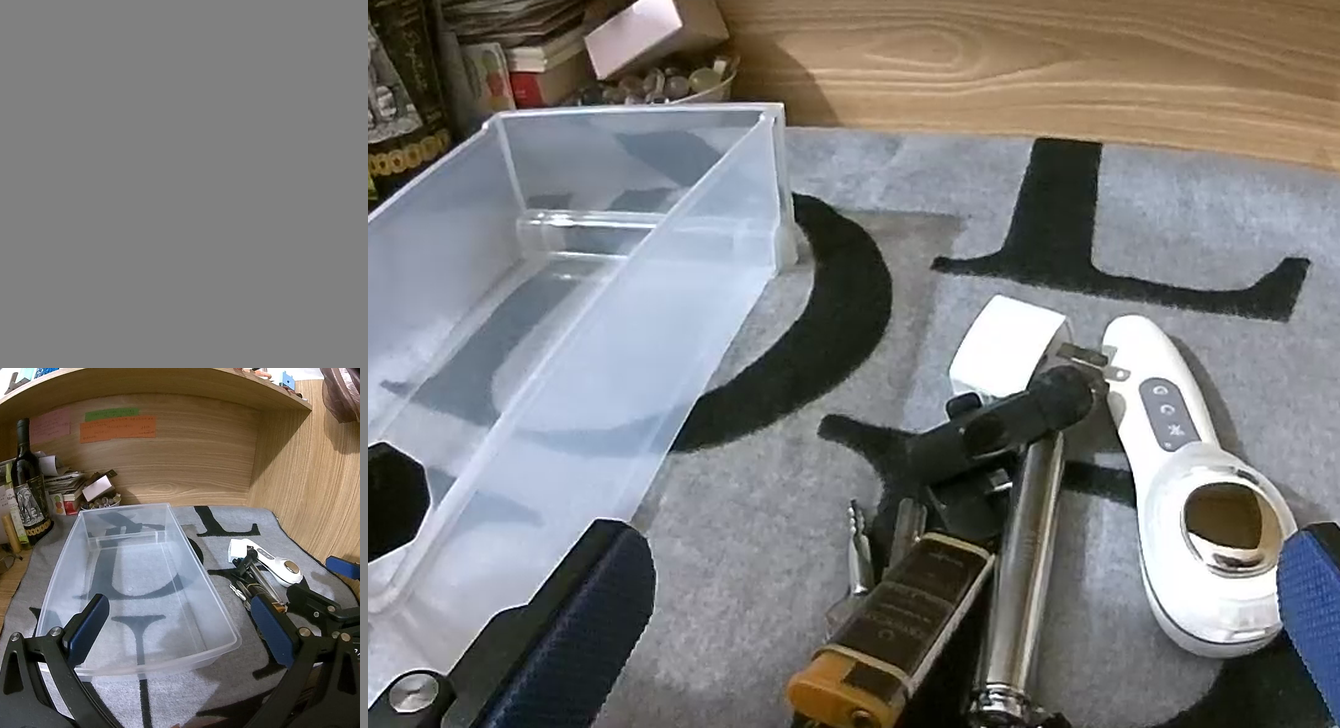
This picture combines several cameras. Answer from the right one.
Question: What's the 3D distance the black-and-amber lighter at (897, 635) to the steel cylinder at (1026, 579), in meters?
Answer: Around 0.046 meters.

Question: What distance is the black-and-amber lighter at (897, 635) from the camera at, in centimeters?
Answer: I'd say 16.5 centimeters.

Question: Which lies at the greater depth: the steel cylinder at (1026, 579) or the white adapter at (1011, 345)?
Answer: The white adapter is deeper.

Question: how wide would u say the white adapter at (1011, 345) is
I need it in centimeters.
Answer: My estimate is 2.8 centimeters.

